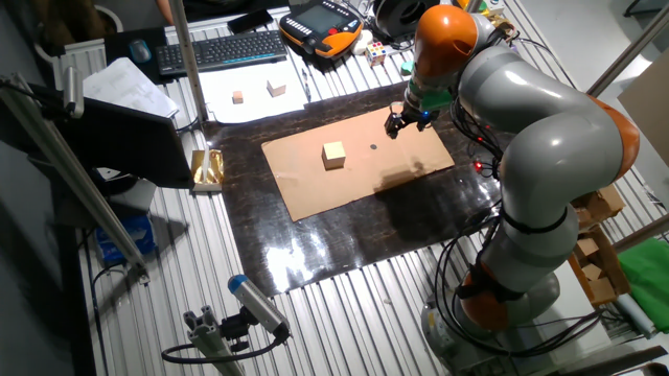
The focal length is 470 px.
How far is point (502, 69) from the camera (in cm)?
83.5
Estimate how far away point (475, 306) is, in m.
0.960
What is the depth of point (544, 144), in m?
0.708
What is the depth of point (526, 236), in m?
0.828
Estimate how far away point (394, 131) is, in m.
1.284
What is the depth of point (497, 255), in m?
0.914
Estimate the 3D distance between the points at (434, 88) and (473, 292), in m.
0.464
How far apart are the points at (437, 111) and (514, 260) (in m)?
0.520
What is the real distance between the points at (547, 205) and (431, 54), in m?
0.416
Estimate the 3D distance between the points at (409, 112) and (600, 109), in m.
0.524
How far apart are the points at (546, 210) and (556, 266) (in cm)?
17.7
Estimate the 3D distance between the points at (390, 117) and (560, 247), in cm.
57.0
